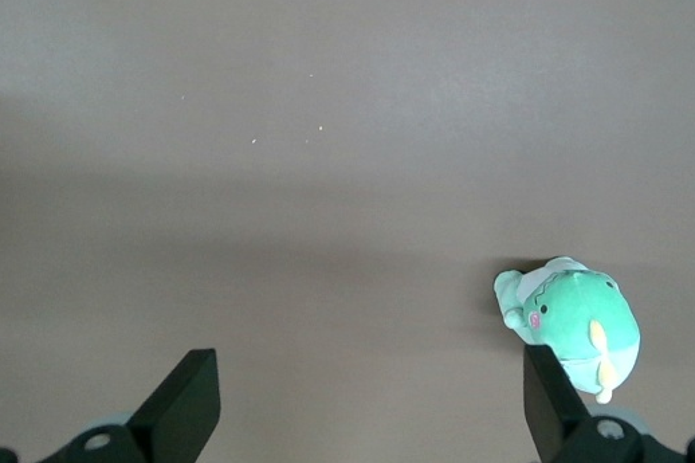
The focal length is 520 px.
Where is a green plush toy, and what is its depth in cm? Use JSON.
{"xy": [570, 324], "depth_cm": 46.8}
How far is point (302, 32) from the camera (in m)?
0.613
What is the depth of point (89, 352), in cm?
64.1
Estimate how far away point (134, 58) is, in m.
0.611
